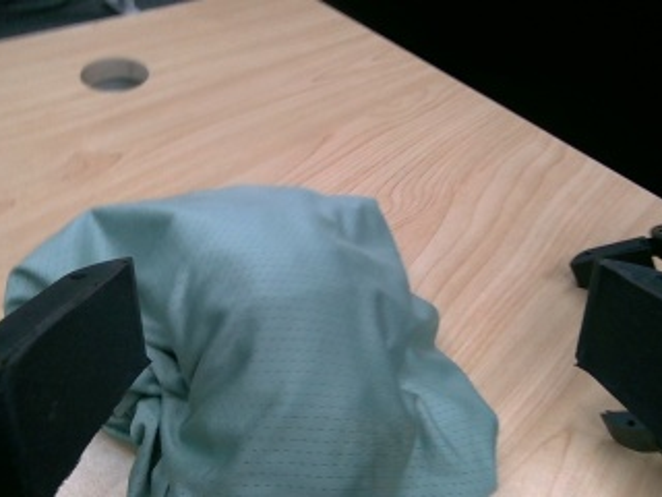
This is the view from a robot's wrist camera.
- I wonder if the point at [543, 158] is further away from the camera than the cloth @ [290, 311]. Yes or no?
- Yes.
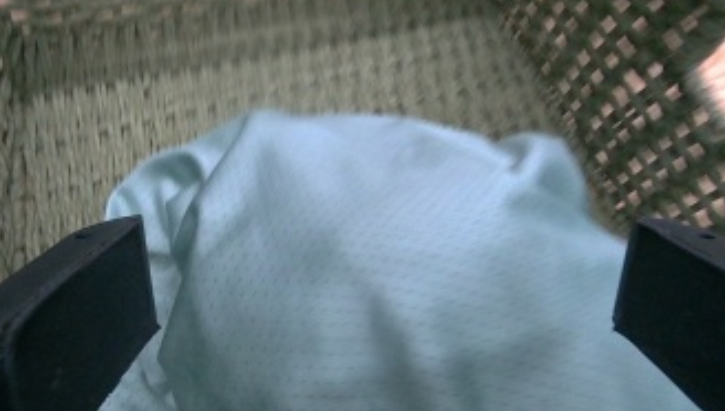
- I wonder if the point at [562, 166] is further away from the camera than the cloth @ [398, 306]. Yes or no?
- Yes.
